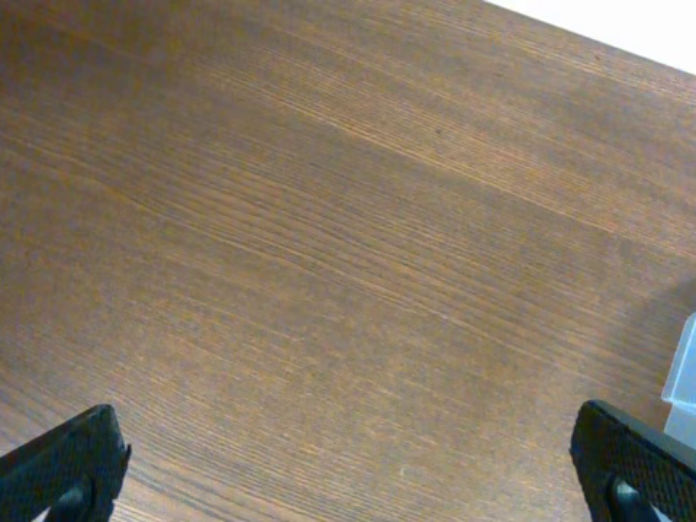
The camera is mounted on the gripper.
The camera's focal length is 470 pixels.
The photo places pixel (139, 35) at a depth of 14.1 inches.
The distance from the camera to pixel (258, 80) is 13.8 inches.
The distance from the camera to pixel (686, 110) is 13.7 inches.
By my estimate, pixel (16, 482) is 2.6 inches from the camera.
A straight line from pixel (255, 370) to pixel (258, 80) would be 8.3 inches long.
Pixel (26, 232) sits 12.8 inches from the camera.
